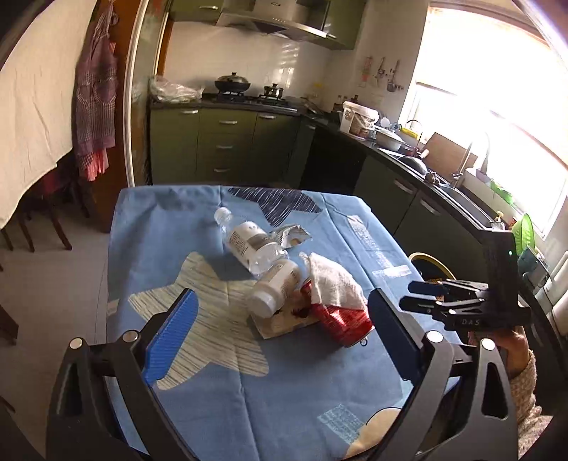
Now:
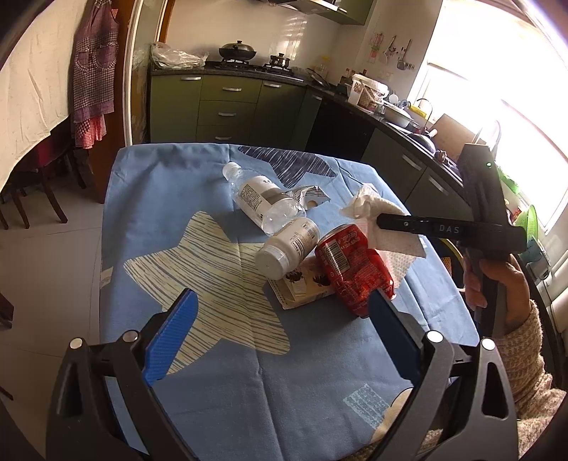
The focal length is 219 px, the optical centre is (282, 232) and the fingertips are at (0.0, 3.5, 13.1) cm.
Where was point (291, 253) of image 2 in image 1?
[277, 295]
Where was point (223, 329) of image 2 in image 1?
[212, 354]
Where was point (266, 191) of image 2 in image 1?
[252, 238]
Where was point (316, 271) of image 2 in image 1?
[295, 305]
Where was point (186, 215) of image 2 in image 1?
[182, 255]
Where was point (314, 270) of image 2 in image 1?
[293, 304]
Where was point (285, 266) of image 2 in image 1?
[273, 308]
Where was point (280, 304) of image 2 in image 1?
[260, 334]
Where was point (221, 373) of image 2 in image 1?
[208, 390]
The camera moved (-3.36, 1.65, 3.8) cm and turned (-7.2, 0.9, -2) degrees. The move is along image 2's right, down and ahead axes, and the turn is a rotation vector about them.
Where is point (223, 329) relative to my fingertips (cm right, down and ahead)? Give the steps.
Same point in image 1: (212, 354)
Lens distortion: too large to triangulate
Estimated depth ≈ 21.1 cm
Right of the camera ≈ -6.2 cm
Down from the camera ≈ 10.4 cm
From the fingertips = (right, down, depth) − fingertips = (-6.2, 10.4, 21.1) − (0.0, 3.5, 13.1) = (-6.2, 6.9, 8.0) cm
Would closing now pinch that exact spot? no
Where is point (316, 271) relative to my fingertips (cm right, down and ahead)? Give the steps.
Same point in image 1: (295, 305)
Lens distortion: small
Without the rotation = (295, 305) rotated by (7.2, -0.9, 2) degrees = (289, 276)
Parallax in x = 289 − 316 = -27 px
Pixels from centre = 289 − 282 = 7 px
Depth = (focal length × move right − pixels from centre × move ahead) / parallax = (219 × (-3.36) − 7 × 3.8) / (-27) = (-735.84 − 26.6) / (-27) = -762.44 / (-27) = 28.2 cm
Right of the camera ≈ 4.5 cm
Down from the camera ≈ 5.2 cm
From the fingertips = (right, down, depth) − fingertips = (4.5, 5.2, 28.2) − (0.0, 3.5, 13.1) = (4.5, 1.7, 15.1) cm
Would closing now pinch that exact spot? no
